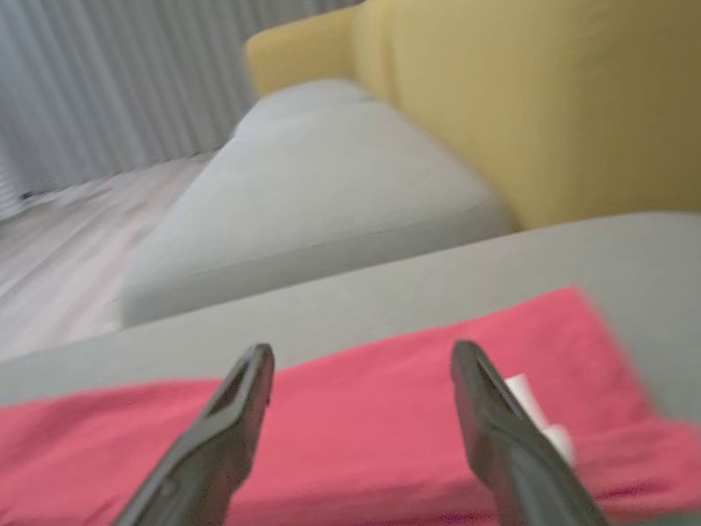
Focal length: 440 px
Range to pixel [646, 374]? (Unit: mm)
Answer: Roughly 211 mm.
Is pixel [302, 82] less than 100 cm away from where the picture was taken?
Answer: No.
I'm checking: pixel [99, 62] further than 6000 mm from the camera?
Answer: No.
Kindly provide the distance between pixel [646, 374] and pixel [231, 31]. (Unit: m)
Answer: Roughly 3.571 m.
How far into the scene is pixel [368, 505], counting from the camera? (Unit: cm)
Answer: Roughly 15.1 cm.
